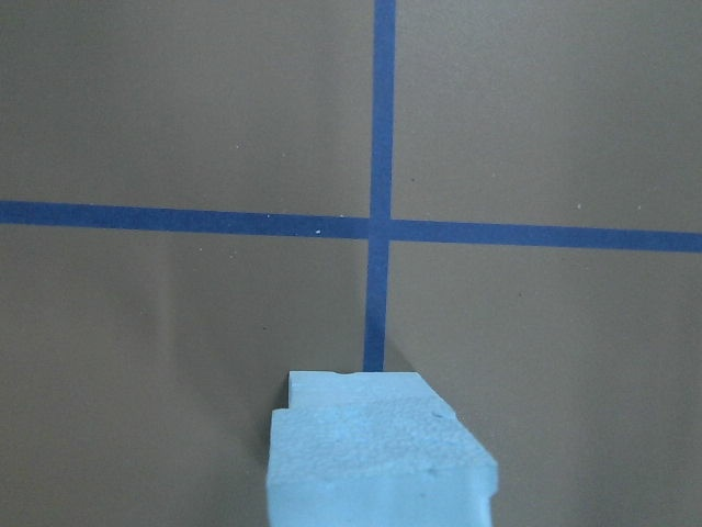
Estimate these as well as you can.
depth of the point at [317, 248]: 23.6 cm
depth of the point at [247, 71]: 22.7 cm
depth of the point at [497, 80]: 24.1 cm
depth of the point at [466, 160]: 24.2 cm
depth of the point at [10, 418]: 22.3 cm
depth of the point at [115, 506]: 23.1 cm
